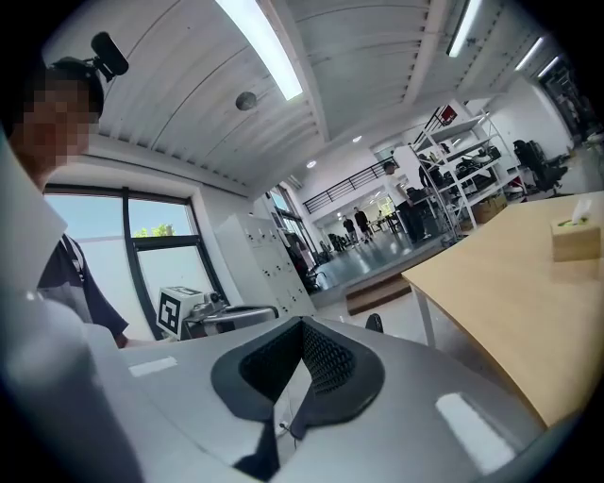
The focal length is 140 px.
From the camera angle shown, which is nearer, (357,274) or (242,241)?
(242,241)

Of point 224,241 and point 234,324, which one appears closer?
point 234,324

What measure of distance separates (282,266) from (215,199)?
4.692 ft

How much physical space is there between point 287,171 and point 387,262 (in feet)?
8.02

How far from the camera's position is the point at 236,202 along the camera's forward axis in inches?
94.58

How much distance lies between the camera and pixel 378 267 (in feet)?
7.55

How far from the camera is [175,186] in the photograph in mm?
1401

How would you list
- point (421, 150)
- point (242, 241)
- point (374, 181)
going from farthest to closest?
point (374, 181), point (421, 150), point (242, 241)

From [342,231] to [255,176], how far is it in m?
3.51

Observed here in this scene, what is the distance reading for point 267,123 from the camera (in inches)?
61.98

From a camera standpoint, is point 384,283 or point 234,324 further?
point 384,283

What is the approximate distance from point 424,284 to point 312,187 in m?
5.18

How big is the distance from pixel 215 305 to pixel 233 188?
8.860 feet

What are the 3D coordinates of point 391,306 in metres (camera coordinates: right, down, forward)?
(1.120, 0.760, 1.548)

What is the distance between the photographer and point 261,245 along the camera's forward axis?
5.622ft

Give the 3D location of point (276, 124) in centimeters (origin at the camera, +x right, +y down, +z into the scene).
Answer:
(-35.7, -172.9, 167.4)

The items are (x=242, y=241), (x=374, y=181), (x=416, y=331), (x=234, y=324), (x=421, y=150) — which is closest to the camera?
(x=234, y=324)

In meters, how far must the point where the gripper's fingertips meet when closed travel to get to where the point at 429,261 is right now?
0.85

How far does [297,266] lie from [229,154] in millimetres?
2324

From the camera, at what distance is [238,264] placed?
154.8cm

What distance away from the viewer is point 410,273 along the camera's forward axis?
0.64 m

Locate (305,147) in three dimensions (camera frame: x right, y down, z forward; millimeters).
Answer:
(61, -1775, 2289)

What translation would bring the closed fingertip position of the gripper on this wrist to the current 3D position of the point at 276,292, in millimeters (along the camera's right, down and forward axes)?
(-272, 478, 1440)

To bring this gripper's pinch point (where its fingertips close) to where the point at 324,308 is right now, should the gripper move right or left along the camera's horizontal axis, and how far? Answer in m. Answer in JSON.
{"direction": "right", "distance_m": 0.418}

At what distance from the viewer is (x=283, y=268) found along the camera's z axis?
1946 millimetres

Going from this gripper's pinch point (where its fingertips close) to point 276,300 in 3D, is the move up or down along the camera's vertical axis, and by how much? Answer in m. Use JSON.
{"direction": "down", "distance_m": 0.541}

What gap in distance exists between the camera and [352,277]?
249.5cm
